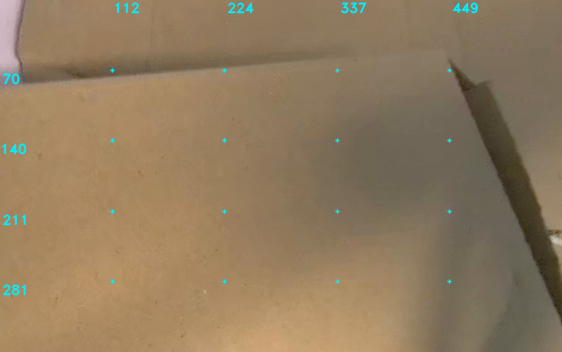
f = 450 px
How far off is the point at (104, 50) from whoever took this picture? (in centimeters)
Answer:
18.9
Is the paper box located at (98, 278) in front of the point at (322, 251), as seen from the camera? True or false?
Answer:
True
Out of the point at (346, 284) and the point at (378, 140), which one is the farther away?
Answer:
point at (378, 140)
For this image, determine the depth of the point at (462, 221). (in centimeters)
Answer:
18.9
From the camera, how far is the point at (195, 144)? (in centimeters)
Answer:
13.2
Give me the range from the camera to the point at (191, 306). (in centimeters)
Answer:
11.1
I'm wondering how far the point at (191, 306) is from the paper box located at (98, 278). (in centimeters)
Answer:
2.5
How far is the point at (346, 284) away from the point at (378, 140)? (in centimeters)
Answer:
5.5
